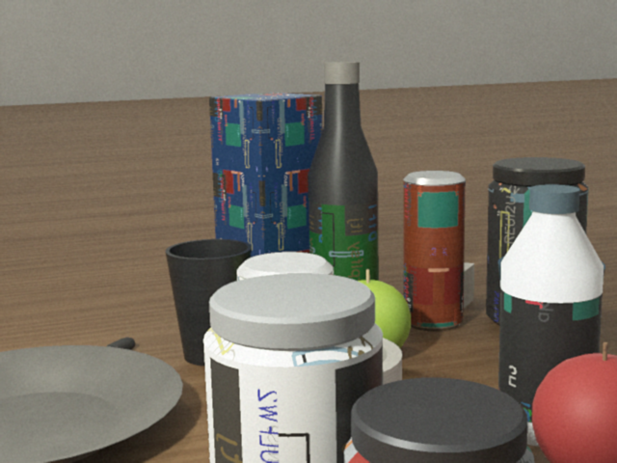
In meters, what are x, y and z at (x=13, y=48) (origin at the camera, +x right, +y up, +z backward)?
(-1.105, 0.683, -3.409)

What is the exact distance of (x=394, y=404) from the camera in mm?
377

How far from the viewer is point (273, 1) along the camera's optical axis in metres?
3.679

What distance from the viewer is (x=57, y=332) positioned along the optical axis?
81.3 centimetres

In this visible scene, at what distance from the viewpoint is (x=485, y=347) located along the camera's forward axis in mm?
749

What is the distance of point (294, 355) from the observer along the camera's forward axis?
1.278 ft

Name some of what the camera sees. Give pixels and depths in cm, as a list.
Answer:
- jar [288,367]: 38.7 cm

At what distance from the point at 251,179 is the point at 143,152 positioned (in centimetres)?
126.9

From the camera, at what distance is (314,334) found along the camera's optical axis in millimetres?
389

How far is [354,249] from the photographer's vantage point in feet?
2.520

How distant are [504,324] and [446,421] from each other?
22.9 cm

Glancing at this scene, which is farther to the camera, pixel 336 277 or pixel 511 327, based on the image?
pixel 511 327

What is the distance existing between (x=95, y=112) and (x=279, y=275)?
273.0 centimetres

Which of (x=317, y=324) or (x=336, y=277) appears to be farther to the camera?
(x=336, y=277)

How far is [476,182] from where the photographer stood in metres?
1.531

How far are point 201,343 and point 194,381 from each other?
0.117 feet

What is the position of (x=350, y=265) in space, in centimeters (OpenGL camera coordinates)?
(3.5, -2.9, -77.1)

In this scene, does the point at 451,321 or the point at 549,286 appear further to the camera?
the point at 451,321
